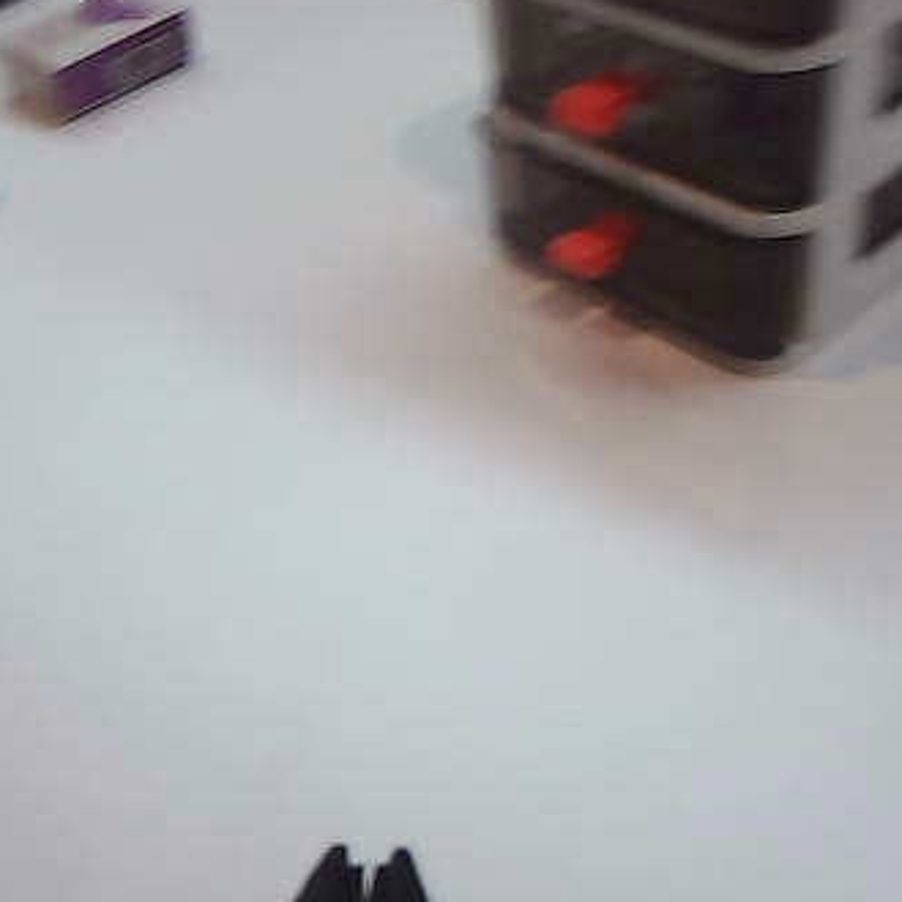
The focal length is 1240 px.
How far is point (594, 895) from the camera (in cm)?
26.3
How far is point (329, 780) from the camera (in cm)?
29.2
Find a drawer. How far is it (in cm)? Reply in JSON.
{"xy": [747, 132], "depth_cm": 33.8}
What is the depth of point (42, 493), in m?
0.380
